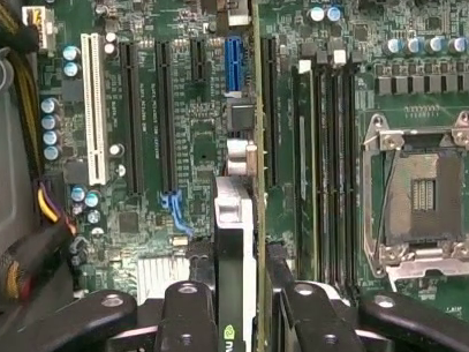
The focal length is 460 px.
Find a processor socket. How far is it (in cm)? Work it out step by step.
Location: (425, 194)
Opposite edges: (420, 127), (424, 259)
Span in the image = sqrt((424 - 420)^2 + (259 - 127)^2) = 132 px
True span ≈ 8.2 cm
Distance from the camera = focal length * true span / span in the image = 460 * 8.2 / 132 = 28.6 cm
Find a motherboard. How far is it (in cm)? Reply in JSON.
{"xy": [178, 126], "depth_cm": 27.4}
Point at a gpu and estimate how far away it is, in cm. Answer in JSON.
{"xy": [234, 252], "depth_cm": 13.3}
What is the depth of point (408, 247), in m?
0.284
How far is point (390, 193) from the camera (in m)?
0.281
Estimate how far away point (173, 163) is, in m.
0.270
